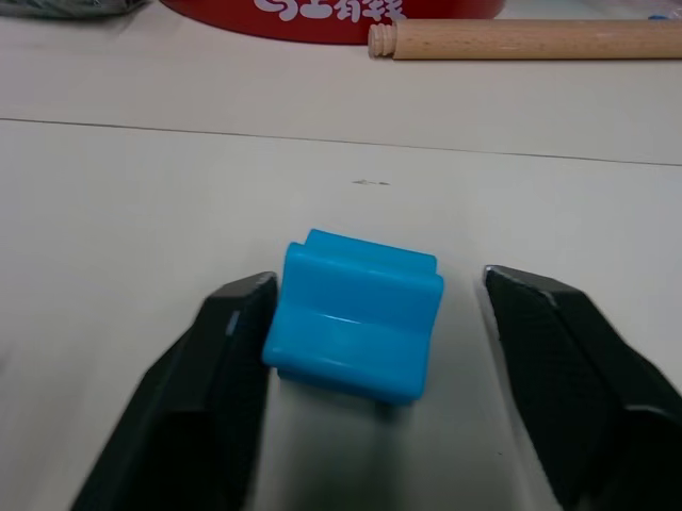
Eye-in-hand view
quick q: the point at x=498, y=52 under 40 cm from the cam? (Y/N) Y
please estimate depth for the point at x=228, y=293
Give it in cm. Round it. 8 cm
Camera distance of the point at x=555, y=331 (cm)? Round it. 7 cm
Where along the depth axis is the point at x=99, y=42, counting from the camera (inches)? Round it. 8 in
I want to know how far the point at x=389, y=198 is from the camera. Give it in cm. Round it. 13 cm
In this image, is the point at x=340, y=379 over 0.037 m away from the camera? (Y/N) Y
